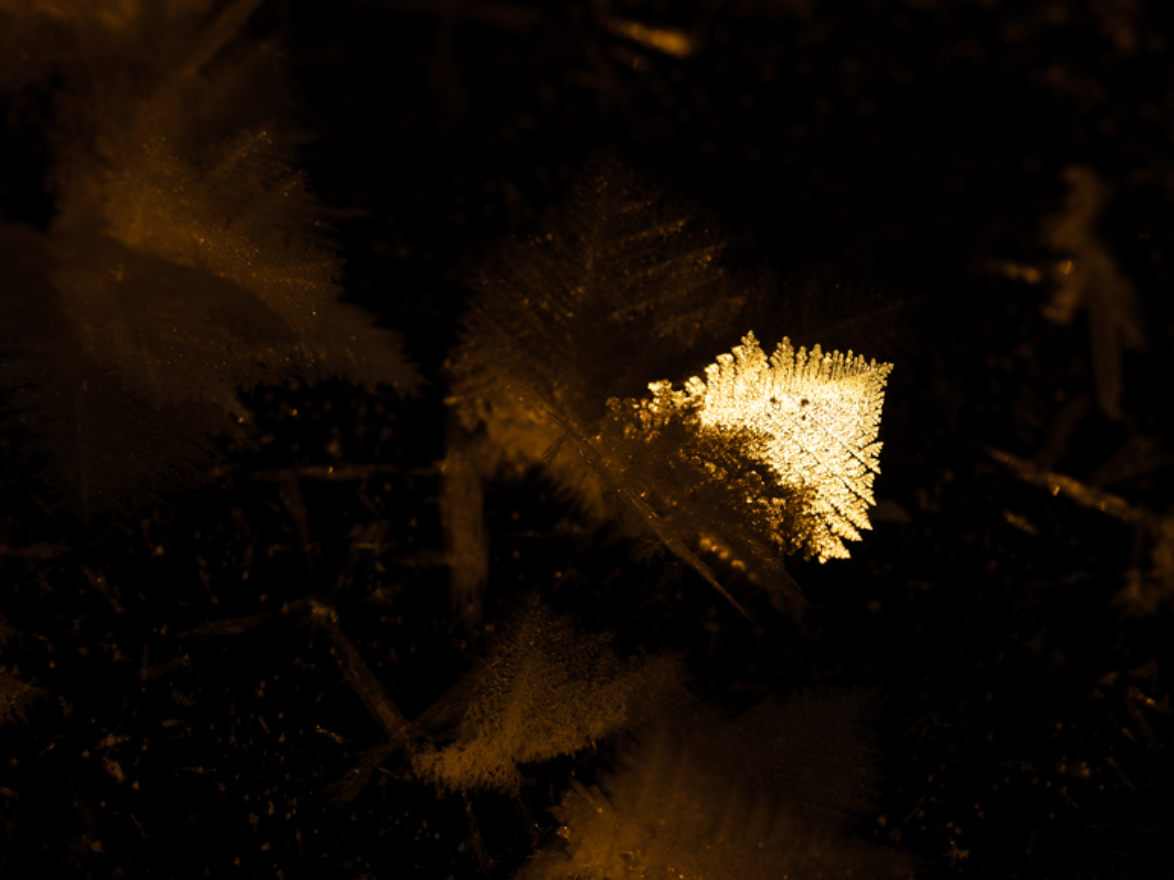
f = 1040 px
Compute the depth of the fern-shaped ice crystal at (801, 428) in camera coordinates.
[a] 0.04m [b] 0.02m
a
